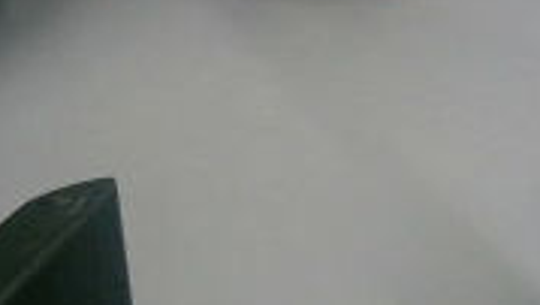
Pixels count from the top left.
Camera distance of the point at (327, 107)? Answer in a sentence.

The point at (327, 107) lies at roughly 8.1 inches from the camera.

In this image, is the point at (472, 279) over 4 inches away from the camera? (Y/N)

Y

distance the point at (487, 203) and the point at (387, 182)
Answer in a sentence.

Between the point at (487, 203) and the point at (387, 182), the distance is 1.1 inches.

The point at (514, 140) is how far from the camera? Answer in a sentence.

The estimated depth of the point at (514, 140) from the camera is 6.5 inches.

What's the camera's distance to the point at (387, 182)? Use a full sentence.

The distance from the camera to the point at (387, 182) comes out to 6.9 inches.

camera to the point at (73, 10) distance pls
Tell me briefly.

The depth of the point at (73, 10) is 12.9 inches.

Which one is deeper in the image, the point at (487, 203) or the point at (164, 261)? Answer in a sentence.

Ranking the point at (164, 261) and the point at (487, 203) by depth, the farther comes out as the point at (164, 261).

